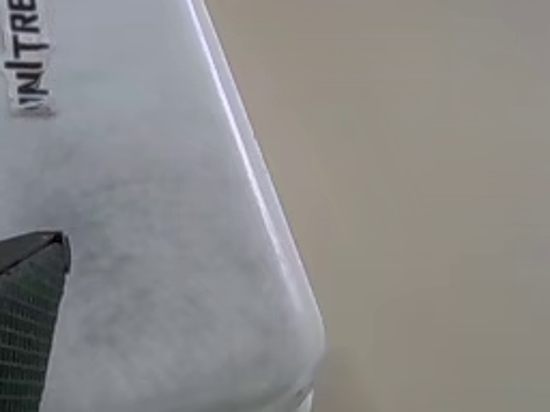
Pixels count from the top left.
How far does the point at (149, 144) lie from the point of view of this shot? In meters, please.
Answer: 0.140 m
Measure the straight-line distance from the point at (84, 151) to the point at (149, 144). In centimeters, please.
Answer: 1.0 cm
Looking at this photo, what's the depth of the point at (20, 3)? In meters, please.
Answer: 0.163 m
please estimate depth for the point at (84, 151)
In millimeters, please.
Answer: 138 mm
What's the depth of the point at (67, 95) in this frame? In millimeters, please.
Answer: 147 mm
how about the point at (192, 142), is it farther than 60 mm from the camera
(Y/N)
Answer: Y
